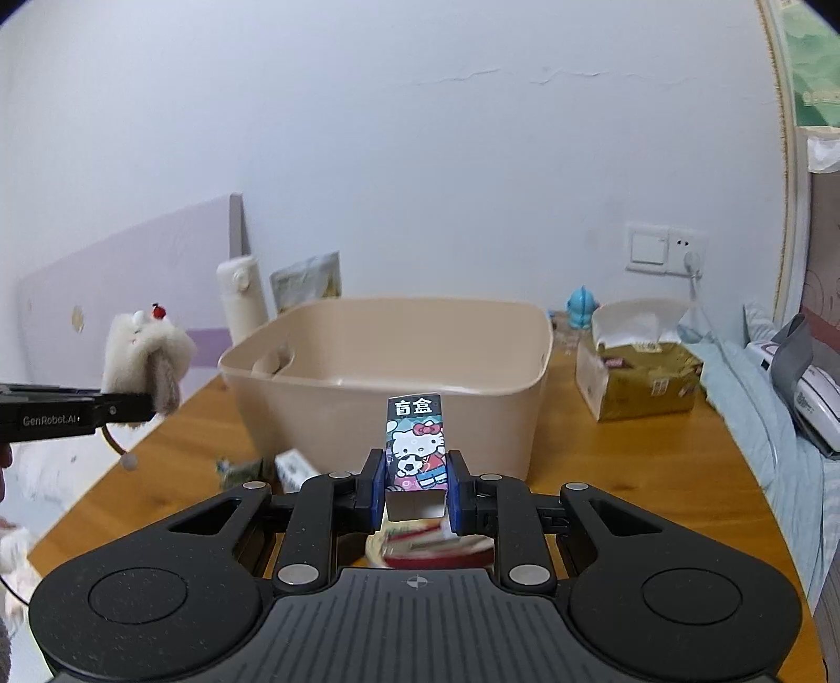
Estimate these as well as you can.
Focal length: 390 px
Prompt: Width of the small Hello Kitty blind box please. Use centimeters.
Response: 2.0

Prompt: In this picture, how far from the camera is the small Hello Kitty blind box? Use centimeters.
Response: 13.2

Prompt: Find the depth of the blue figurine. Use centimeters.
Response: 61.8

